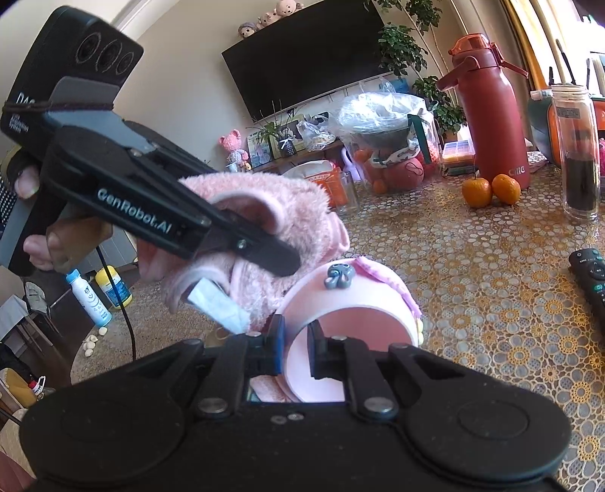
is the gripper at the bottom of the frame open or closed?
It's open, with a gap between its two fingers.
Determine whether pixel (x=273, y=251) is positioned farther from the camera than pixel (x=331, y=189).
nope
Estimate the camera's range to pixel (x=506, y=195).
329 millimeters
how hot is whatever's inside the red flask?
Can't tell the temperature of its contents from a photo.
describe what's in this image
A gripper is at a pink container on a table with a patterned cover, while another handheld gripper marked GenRobot.AI holds a fluffy pink cloth, with a red flask, oranges and a wall-mounted TV behind.
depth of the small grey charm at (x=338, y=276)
148 millimeters
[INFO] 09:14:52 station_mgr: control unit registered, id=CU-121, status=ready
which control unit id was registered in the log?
CU-121
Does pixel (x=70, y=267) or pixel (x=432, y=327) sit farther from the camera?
pixel (x=432, y=327)
